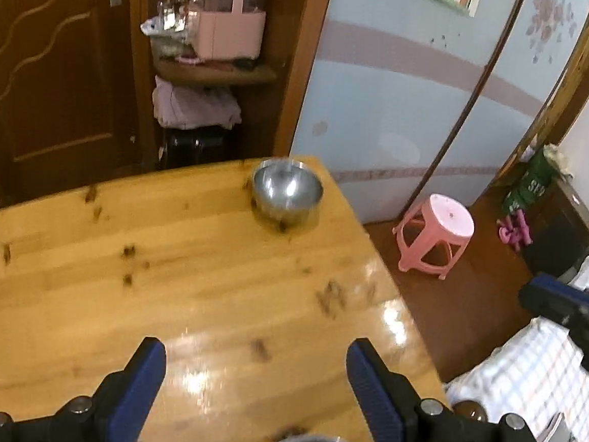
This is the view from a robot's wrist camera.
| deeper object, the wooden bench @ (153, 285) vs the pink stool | the pink stool |
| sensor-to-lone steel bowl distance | 488 mm |
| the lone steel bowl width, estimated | 118 mm |
